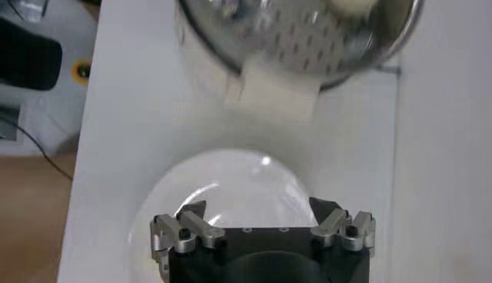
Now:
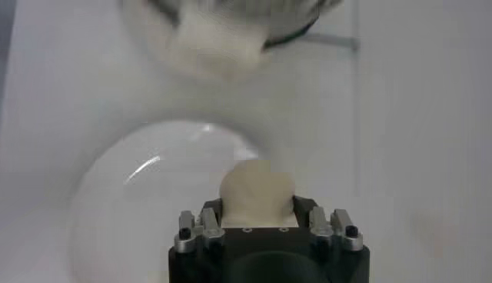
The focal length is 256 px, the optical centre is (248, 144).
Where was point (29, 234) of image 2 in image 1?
[97, 245]
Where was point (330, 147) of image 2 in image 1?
[367, 175]
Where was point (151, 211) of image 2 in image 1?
hidden
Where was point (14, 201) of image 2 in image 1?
[87, 216]
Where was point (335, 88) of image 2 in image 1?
[376, 116]
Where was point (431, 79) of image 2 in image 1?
[482, 106]
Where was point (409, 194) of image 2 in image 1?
[449, 225]
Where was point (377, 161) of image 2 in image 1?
[416, 191]
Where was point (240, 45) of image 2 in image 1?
[295, 102]
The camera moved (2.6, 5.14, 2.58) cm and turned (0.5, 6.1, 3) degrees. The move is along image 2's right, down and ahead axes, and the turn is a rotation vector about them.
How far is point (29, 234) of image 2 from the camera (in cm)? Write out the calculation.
In image 1: (97, 245)
Lens distortion: small
Without the rotation = (97, 245) rotated by (-0.5, -6.1, -3) degrees = (63, 264)
Disparity in x = 63 - 29 = 34 px
Pixels from centre = 63 - 248 = -185 px
Depth = (focal length × move right - pixels from centre × move ahead) / disparity = (256 × 2.6 - (-185) × 2.58) / 34 = (665.6 - (-477.3)) / 34 = 1142.9 / 34 = 33.6 cm
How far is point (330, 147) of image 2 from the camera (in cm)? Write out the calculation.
In image 1: (367, 175)
Lens distortion: small
Without the rotation = (367, 175) rotated by (-0.5, -6.1, -3) degrees = (337, 171)
Disparity in y = 171 - 147 = 24 px
Pixels from centre = 171 - 144 = 27 px
Depth = (focal length × move down - pixels from centre × move ahead) / disparity = (256 × 5.14 - 27 × 2.58) / 24 = (1315.84 - 69.66) / 24 = 1246.18 / 24 = 51.9 cm
